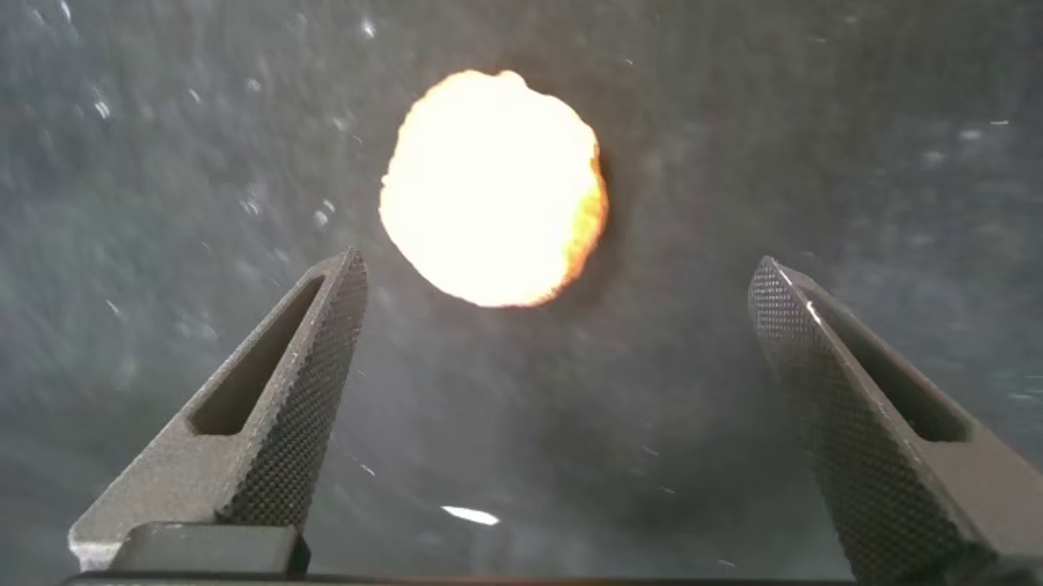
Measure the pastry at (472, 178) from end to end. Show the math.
Actual size: about 7.4 cm
Opposite edges: (398, 134), (593, 250)
Size in the image = sqrt((593 - 398)^2 + (250 - 134)^2) = 227 px
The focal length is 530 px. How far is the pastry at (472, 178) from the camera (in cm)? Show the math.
Distance from the camera = focal length * actual size / size in the image = 530 * 7.4 / 227 = 17.3 cm
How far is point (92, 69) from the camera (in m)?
0.21
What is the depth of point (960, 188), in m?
0.19
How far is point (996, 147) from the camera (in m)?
0.19
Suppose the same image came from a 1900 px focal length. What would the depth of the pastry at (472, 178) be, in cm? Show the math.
Distance from the camera = focal length * actual size / size in the image = 1900 * 7.4 / 227 = 61.9 cm
